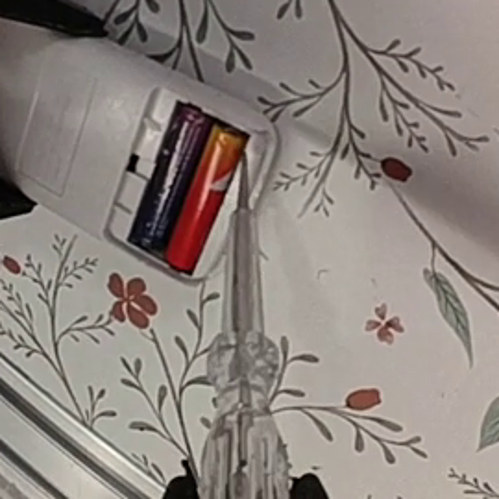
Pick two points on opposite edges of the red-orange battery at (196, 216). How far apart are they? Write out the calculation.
Real span ≈ 4.2 cm
Endpoints: (176, 269), (231, 130)
Apparent span = √((231 - 176)² + (269 - 130)²) = 149 px
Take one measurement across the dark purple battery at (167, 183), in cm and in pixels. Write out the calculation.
Real span ≈ 4.3 cm
Endpoints: (143, 249), (197, 107)
Apparent span = √((197 - 143)² + (249 - 107)²) = 152 px
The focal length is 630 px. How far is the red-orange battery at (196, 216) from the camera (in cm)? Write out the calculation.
Depth = focal length × real span / apparent span = 630 × 4.2 / 149 = 17.8 cm
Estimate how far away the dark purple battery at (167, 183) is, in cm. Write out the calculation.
Depth = focal length × real span / apparent span = 630 × 4.3 / 152 = 17.8 cm
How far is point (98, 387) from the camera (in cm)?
21.1
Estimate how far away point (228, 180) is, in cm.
16.8
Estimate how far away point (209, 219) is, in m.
0.171
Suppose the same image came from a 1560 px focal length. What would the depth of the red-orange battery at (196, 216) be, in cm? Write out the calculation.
Depth = focal length × real span / apparent span = 1560 × 4.2 / 149 = 44.0 cm
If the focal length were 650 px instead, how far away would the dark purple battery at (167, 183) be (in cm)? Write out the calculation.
Depth = focal length × real span / apparent span = 650 × 4.3 / 152 = 18.4 cm
